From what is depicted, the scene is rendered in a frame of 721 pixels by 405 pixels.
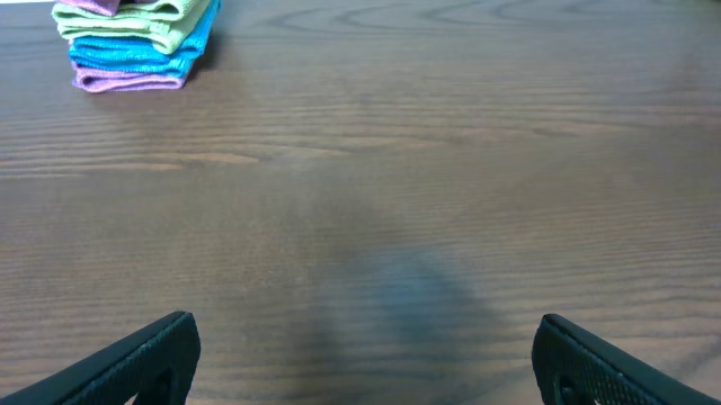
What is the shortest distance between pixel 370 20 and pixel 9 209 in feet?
1.327

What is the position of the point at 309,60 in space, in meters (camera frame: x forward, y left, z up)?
(0.398, 0.059, 0.156)

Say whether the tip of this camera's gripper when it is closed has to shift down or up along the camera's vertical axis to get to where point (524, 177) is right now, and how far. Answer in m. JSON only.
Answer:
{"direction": "up", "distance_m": 0.054}

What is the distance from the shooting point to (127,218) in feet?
0.850

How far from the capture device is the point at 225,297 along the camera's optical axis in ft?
0.730

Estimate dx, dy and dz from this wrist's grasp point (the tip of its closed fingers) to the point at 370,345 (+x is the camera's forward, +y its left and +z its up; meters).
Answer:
(0.110, -0.005, -0.047)

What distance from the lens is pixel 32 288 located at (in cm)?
22.4

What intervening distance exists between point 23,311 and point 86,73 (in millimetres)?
231

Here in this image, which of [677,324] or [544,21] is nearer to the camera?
[677,324]

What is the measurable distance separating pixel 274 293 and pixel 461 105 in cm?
24.4

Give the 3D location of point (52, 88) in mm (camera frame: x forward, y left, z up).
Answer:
(361, 311, 115)

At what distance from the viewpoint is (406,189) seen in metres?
0.279

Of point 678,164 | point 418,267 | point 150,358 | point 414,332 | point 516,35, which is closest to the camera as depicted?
point 150,358

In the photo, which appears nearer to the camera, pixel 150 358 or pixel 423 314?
pixel 150 358

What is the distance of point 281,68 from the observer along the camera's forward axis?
1.266 feet

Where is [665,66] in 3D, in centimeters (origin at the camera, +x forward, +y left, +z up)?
(39.7, -33.0, 15.0)

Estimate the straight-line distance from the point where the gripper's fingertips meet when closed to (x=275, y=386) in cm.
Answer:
12.3

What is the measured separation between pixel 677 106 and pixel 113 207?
1.659 feet

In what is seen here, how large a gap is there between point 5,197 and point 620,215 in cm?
45.6

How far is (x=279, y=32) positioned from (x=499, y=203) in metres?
0.332

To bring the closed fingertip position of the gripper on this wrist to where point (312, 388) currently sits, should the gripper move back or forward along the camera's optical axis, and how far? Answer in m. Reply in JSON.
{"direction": "forward", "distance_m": 0.096}

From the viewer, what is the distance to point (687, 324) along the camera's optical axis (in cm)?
21.4

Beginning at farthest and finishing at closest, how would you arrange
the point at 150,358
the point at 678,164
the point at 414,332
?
the point at 678,164 > the point at 414,332 > the point at 150,358

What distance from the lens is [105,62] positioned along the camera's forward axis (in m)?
0.335

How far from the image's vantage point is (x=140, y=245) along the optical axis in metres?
0.245

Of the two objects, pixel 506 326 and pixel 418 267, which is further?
pixel 418 267

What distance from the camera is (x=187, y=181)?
28.2cm
